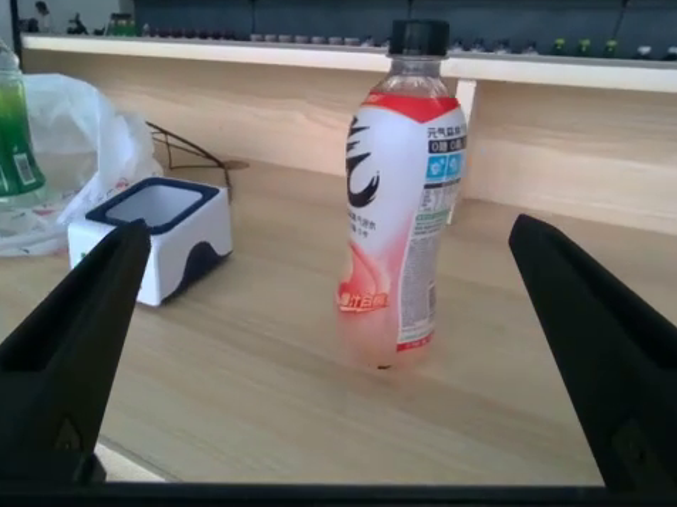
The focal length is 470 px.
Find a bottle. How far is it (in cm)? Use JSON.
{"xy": [407, 129], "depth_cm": 23.0}
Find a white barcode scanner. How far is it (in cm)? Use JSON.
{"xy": [179, 206], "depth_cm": 40.7}
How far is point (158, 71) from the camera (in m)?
0.773
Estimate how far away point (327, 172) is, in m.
0.688
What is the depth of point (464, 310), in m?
0.377
